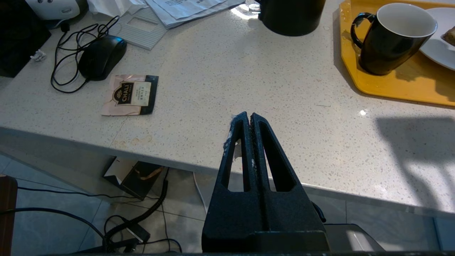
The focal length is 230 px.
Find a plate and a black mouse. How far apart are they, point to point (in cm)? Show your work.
Plate: at (436, 49), depth ~ 45.3 cm
Black mouse: at (103, 53), depth ~ 45.5 cm
Difference in the image plane ~ 66.8 cm
Depth difference = 45.5 - 45.3 = 0.2 cm
Total distance = sqrt(difference in the image plane**2 + depth difference**2) = sqrt(66.8**2 + 0.2**2) = 66.8 cm
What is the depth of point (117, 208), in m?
1.242
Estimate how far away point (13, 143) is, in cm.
60.2
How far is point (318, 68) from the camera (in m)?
0.456
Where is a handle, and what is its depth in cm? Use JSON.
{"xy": [364, 15], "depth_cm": 40.6}
